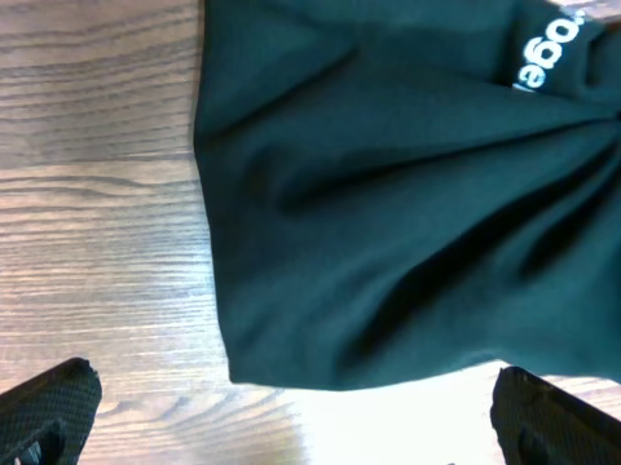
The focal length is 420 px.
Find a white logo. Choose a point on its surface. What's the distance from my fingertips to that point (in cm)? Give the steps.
Where the fingertips would meet: pixel (292, 382), depth ~ 9.5 cm
White logo: pixel (544, 49), depth ~ 16.6 cm
Ahead = object depth - fingertip depth = 16.6 - 9.5 = 7.1 cm
Right of the fingertips ~ 9.9 cm
Down from the fingertips ~ -10.7 cm
Straight-line distance = sqrt(ahead**2 + right**2 + down**2) = sqrt(7.1**2 + 9.9**2 + (-10.7)**2) = 16.2 cm
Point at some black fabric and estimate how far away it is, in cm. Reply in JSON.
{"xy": [459, 217], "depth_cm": 20.0}
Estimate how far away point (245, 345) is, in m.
0.24
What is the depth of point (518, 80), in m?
0.17
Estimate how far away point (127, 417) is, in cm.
28.0
